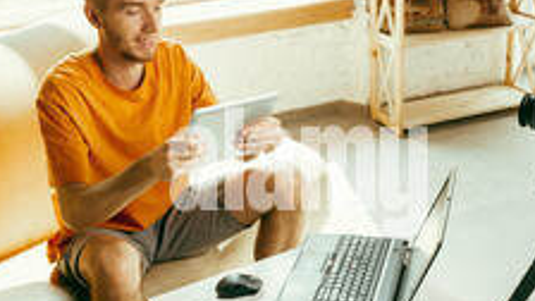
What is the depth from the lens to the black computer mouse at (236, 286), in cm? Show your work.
Edge pixels: (215, 288), (262, 282)
Physical size across the line of sight ≈ 9.9 cm
Apparent size = √((262 - 215)² + (288 - 282)²) = 47 px
Focal length ≈ 770 px
Distance = focal length · physical size / apparent size = 770 · 9.9 / 47 = 162.2 cm
